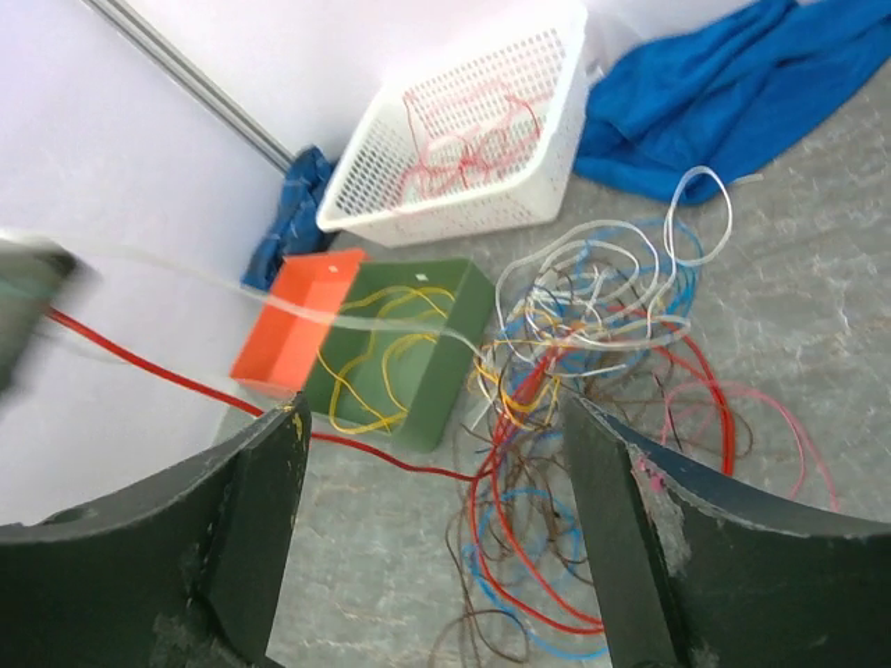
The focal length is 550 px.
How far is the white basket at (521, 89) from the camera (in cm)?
65.9
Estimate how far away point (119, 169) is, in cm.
80.2
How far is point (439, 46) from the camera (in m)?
0.72
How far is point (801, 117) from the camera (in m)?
0.48
